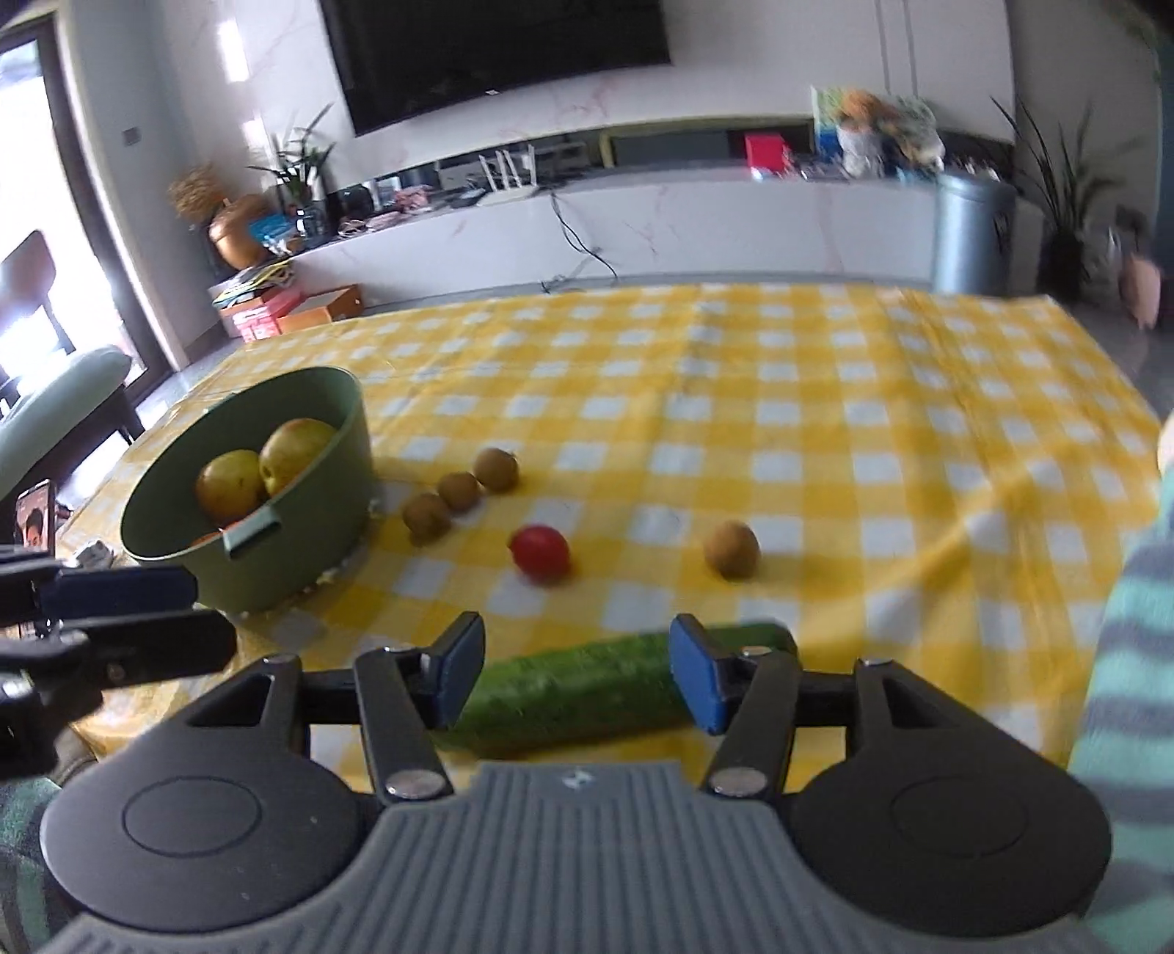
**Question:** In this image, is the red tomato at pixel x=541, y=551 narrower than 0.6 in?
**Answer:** No.

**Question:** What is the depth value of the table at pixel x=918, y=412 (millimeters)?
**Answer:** The table at pixel x=918, y=412 sits about 330 mm away.

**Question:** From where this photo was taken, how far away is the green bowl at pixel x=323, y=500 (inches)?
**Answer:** Approximately 11.2 in.

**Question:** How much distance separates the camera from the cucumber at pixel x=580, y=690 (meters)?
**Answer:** Estimated at 0.201 m.

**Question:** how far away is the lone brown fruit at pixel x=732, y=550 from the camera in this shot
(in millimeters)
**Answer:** Maybe 259 mm.

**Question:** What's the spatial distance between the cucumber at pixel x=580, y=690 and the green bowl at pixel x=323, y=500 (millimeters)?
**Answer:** Straight line: 179 mm.

